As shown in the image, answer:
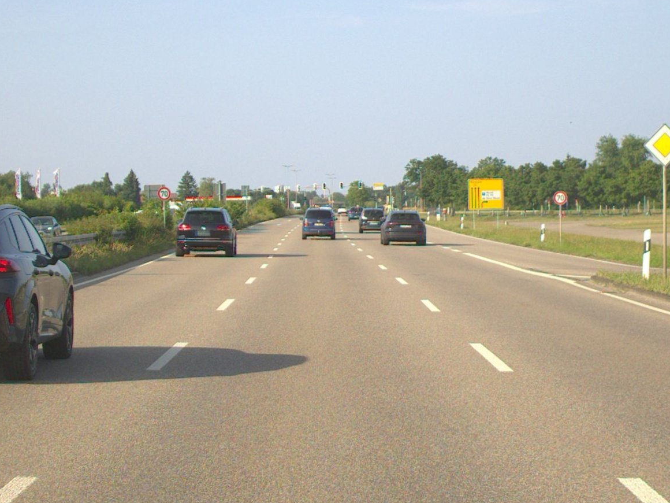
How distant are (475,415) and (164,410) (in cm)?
237

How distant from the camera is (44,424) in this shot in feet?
46.0

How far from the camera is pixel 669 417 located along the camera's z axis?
48.8 ft

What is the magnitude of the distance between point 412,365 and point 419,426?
534 centimetres

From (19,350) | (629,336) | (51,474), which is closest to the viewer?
(51,474)

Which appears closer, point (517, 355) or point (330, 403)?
point (330, 403)

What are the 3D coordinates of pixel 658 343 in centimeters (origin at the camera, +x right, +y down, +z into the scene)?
(374, 105, 2290)

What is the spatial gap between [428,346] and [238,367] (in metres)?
3.76

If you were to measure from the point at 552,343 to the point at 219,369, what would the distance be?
18.0 ft

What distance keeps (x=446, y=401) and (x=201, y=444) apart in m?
3.46

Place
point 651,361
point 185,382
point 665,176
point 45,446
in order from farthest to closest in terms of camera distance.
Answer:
point 665,176
point 651,361
point 185,382
point 45,446

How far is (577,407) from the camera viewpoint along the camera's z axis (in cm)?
1547

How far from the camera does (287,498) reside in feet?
35.1

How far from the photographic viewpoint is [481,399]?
16042 millimetres

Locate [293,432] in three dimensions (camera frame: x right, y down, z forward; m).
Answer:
(-0.29, 1.24, 13.65)

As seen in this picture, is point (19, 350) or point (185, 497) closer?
point (185, 497)

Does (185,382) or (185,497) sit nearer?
(185,497)

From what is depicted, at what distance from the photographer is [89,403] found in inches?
611

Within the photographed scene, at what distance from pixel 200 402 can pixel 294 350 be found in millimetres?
5567

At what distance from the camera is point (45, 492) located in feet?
35.0

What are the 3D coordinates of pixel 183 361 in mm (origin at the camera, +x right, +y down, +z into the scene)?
(-1512, 1086, 19748)

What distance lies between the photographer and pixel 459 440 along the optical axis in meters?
13.3

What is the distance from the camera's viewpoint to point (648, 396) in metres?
16.6
